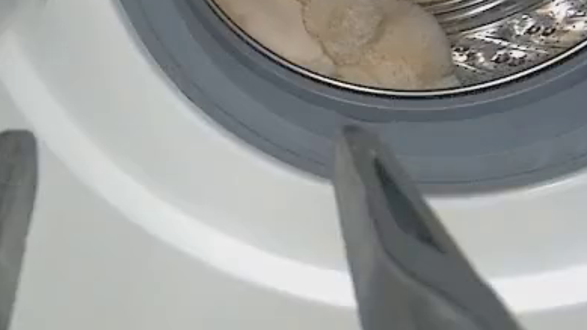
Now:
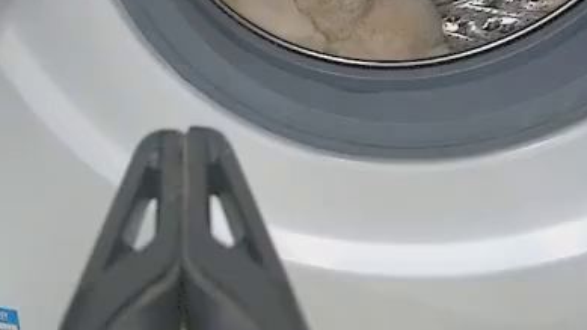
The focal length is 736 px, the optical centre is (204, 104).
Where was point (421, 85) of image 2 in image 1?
[431, 116]
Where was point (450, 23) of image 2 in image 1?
[458, 53]
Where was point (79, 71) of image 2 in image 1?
[79, 84]
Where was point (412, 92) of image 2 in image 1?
[422, 124]
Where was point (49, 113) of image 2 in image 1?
[46, 126]
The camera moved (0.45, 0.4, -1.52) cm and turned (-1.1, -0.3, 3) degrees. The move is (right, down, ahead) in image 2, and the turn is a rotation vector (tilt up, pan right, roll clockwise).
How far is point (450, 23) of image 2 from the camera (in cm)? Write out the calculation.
In image 1: (458, 53)
Lens distortion: small
Corrected for the turn = (458, 53) rotated by (1.1, 0.3, -3) degrees = (459, 25)
Disparity in x = 459 − 450 = 9 px, too small to triangulate
Depth ≈ 61.6 cm
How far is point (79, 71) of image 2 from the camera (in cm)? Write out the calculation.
In image 1: (79, 84)
Lens distortion: small
Corrected for the turn = (79, 84) rotated by (1.1, 0.3, -3) degrees = (82, 76)
Disparity in y = 76 − 71 = 5 px, too small to triangulate
Depth ≈ 44.0 cm
